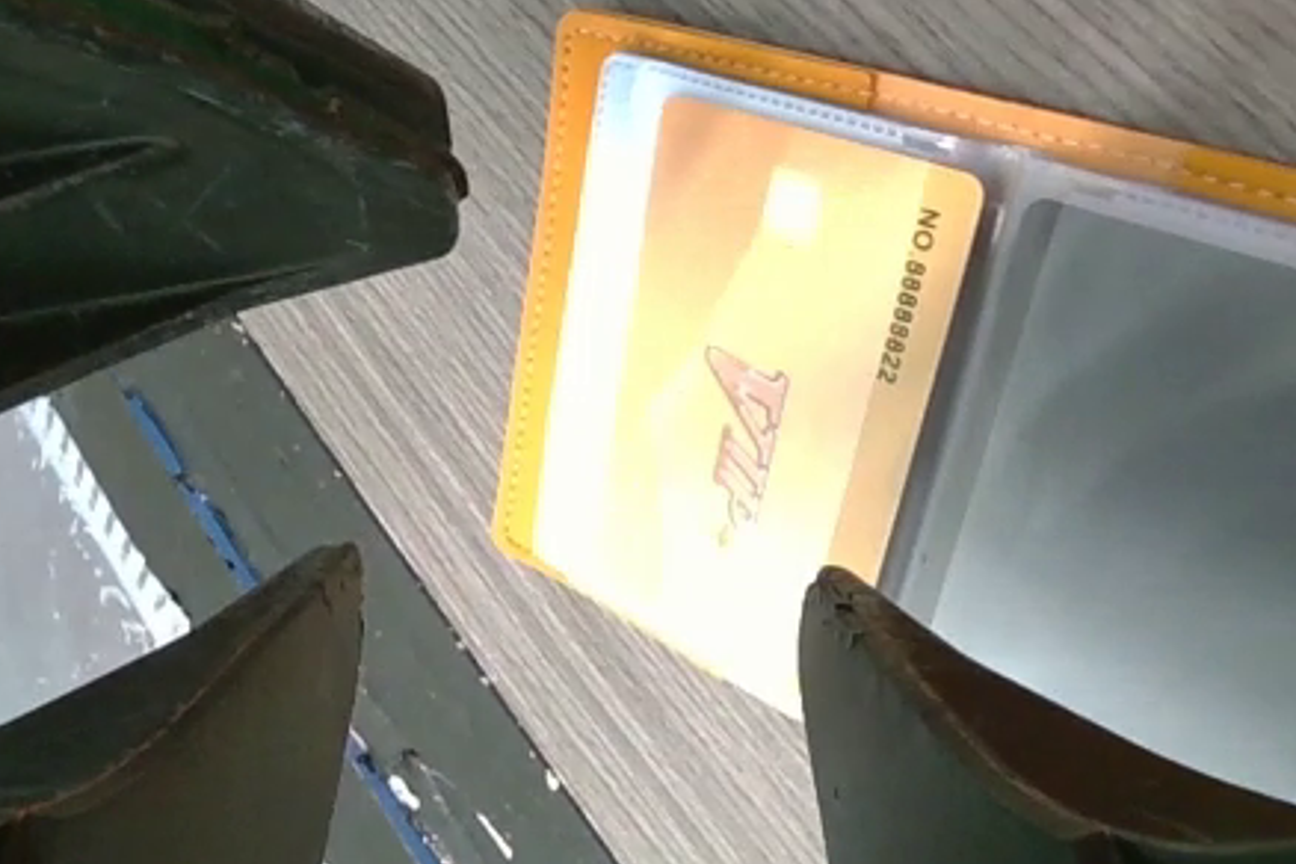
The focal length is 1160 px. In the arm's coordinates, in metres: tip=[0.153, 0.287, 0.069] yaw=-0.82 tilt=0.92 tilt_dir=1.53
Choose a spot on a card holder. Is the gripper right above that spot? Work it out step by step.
Card holder: pixel (1199, 471)
Going straight down, the gripper lands at: (778, 496)
Offset right in the picture ≈ 0.059 m
Offset up in the picture ≈ 0.016 m
Picture right, in the arm's axes = (cos(yaw), sin(yaw)) = (cos(-0.82), sin(-0.82)) = (0.682, -0.731)
Picture up, in the arm's axes = (-sin(yaw), cos(yaw)) = (0.731, 0.682)
Move = offset right * picture right + offset up * picture up = 0.059 * (0.682, -0.731) + 0.016 * (0.731, 0.682) = (0.052, -0.032) m
Goal = tip + move = (0.153, 0.287) + (0.052, -0.032) = (0.205, 0.255) m
Length of the move = sqrt(0.052^2 + (-0.032)^2) = 0.061 m
Lined up (within 0.02 m)? 0.061 >= 0.02, so no
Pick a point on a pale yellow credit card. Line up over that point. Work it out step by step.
Pale yellow credit card: pixel (758, 309)
Going straight down, the gripper lands at: (778, 496)
Offset right in the picture ≈ -0.005 m
Offset up in the picture ≈ 0.029 m
Picture right, in the arm's axes = (cos(yaw), sin(yaw)) = (cos(-0.82), sin(-0.82)) = (0.682, -0.731)
Picture up, in the arm's axes = (-sin(yaw), cos(yaw)) = (0.731, 0.682)
Move = offset right * picture right + offset up * picture up = -0.005 * (0.682, -0.731) + 0.029 * (0.731, 0.682) = (0.018, 0.023) m
Goal = tip + move = (0.153, 0.287) + (0.018, 0.023) = (0.171, 0.310) m
Length of the move = sqrt(0.018^2 + 0.023^2) = 0.029 m
Lined up already (within 0.02 m)? 0.029 >= 0.02, so no
